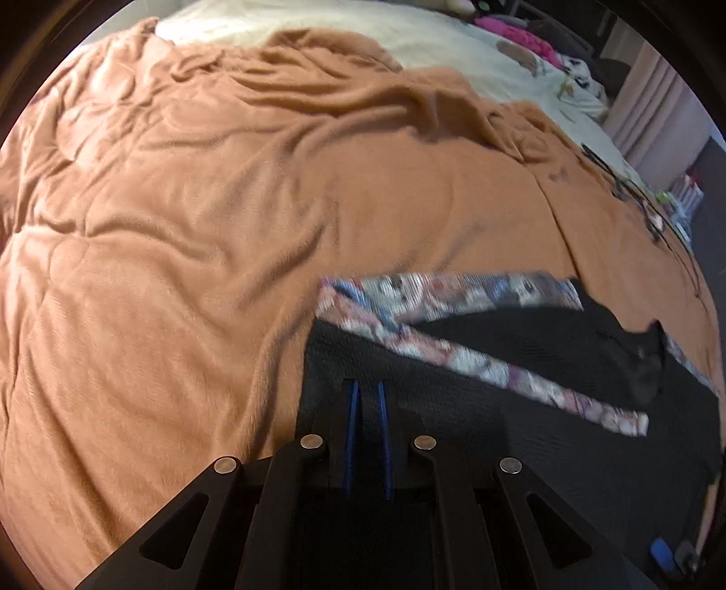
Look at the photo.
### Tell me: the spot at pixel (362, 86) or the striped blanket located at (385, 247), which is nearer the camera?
Not in this picture

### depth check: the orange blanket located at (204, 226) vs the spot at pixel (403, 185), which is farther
The spot at pixel (403, 185)

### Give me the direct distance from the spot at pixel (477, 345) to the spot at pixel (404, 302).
1.5 in

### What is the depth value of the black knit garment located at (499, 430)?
4.1 in

